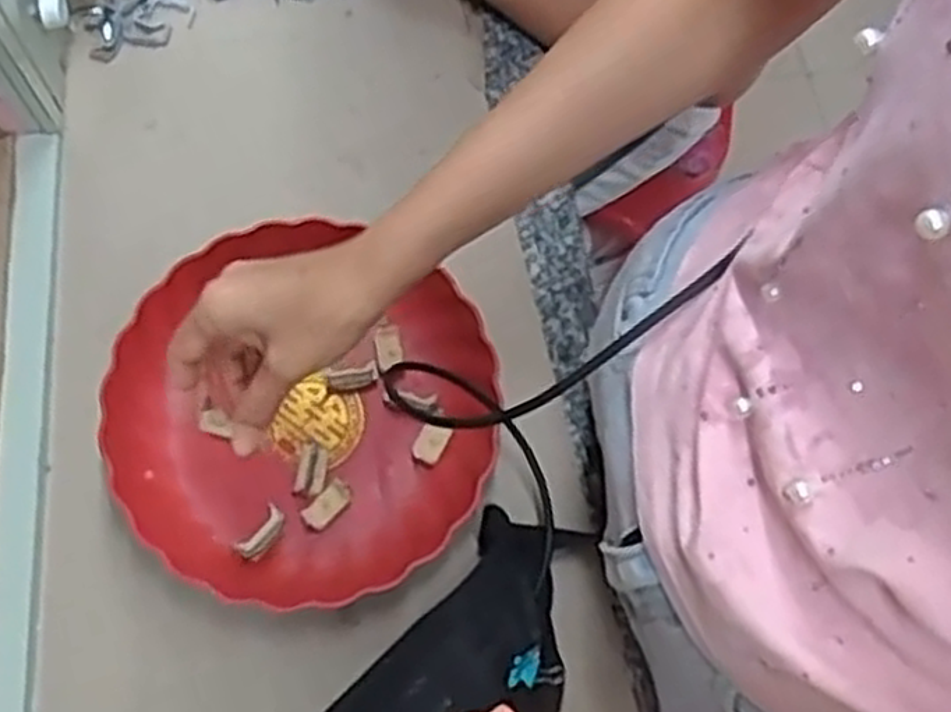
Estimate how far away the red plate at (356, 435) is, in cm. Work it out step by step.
Edge pixels: (97, 438), (498, 438)
True span ≈ 25.8 cm
Span in the image = 498 - 97 = 401 px
Focal length ≈ 1000 px
Distance from the camera = focal length * true span / span in the image = 1000 * 25.8 / 401 = 64.3 cm
